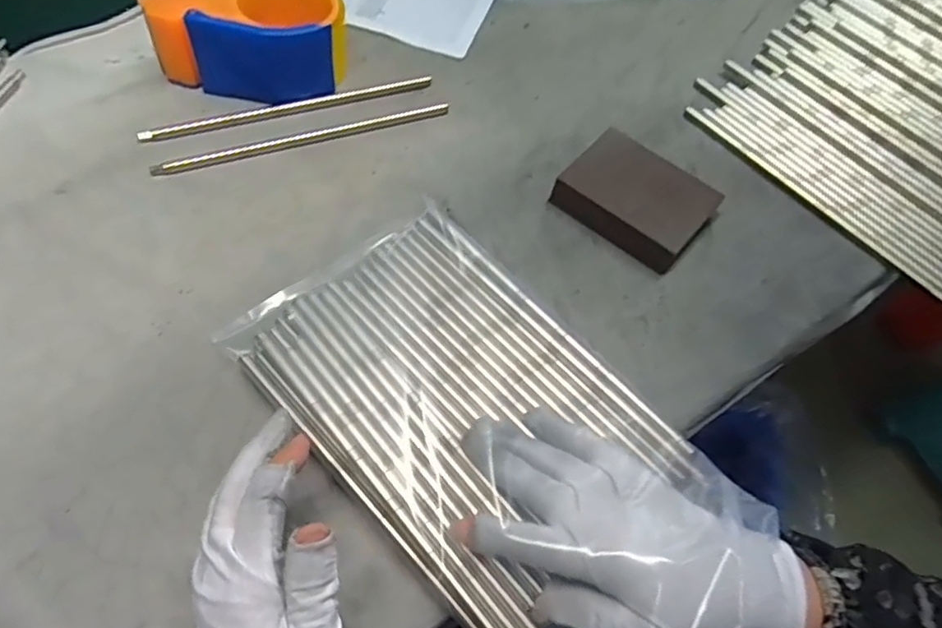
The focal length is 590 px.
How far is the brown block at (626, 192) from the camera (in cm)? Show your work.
Edge pixels: (576, 158), (695, 237)
Actual size ≈ 10.1 cm
Size in the image = sqrt((695 - 576)^2 + (237 - 158)^2) = 143 px
Depth = focal length * actual size / size in the image = 590 * 10.1 / 143 = 41.7 cm
